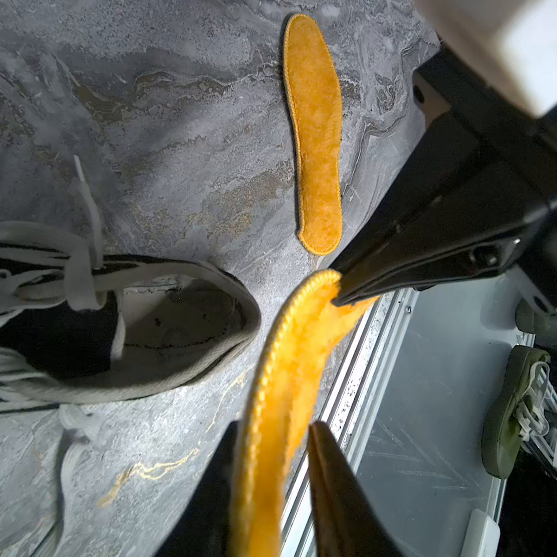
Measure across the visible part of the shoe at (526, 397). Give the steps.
Actual size ≈ 23.3 cm
Opposite edges: (497, 477), (544, 351)
Size in the image = √((544 − 497)² + (477 − 351)²) = 134 px
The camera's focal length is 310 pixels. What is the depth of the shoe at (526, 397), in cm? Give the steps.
Distance from the camera = focal length × actual size / size in the image = 310 × 23.3 / 134 = 53.9 cm
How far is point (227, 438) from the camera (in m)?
0.086
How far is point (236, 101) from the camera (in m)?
0.282
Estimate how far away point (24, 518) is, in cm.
19.4
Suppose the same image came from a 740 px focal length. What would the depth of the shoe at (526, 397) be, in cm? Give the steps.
Distance from the camera = focal length × actual size / size in the image = 740 × 23.3 / 134 = 128.7 cm
